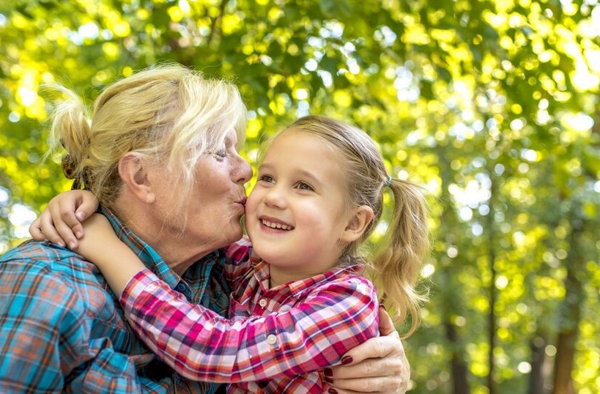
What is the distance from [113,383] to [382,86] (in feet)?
15.5

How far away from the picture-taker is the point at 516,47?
12.1 feet

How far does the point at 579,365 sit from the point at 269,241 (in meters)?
13.9

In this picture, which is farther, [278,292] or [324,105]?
[324,105]

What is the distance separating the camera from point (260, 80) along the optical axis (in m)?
3.17

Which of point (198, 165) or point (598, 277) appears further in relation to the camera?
point (598, 277)

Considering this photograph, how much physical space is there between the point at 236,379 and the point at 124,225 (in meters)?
0.53

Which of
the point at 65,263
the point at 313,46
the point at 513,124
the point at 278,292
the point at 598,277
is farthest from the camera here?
the point at 598,277

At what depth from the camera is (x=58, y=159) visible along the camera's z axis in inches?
94.0

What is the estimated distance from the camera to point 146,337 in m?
1.70

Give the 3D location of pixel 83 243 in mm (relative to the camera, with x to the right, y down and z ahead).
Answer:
(-549, 118, 1747)

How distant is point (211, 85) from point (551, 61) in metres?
2.34

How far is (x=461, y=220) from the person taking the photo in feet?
28.0

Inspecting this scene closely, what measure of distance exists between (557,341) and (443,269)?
2.18m

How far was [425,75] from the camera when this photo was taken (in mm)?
7495

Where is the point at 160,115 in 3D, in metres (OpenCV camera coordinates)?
(-0.38, -0.22, 1.87)

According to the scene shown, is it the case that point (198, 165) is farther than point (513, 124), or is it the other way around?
point (513, 124)

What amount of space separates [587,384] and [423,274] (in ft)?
48.2

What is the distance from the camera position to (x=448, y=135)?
816 cm

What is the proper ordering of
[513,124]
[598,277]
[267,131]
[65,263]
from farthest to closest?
1. [598,277]
2. [513,124]
3. [267,131]
4. [65,263]

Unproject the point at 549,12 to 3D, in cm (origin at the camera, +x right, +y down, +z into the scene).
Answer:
(136, -101, 374)

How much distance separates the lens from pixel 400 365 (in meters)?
1.99

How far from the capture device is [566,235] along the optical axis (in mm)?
8946
